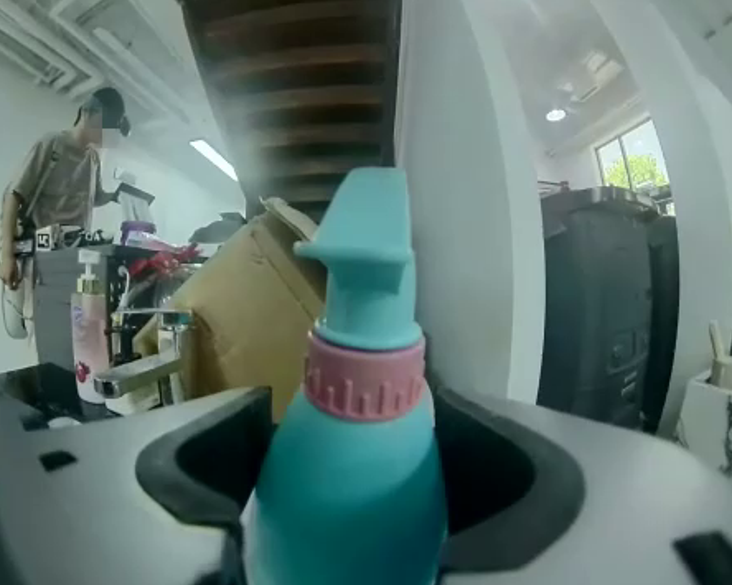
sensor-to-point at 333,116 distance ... 1502mm.
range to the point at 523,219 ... 522mm.
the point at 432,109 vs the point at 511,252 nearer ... The point at 511,252.
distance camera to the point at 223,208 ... 3171mm.
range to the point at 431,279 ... 1237mm.
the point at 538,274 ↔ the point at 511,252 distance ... 85mm.
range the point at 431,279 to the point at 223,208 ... 3293mm.
